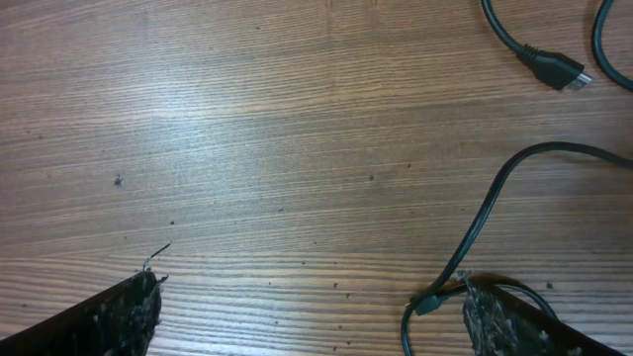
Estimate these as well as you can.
The small plug at [555, 68] — depth? Reply in plain English.
About 9.5 inches.
Compute the real length of the small plug at [555, 68]. Reply in plain English.
Probably 2.2 inches.
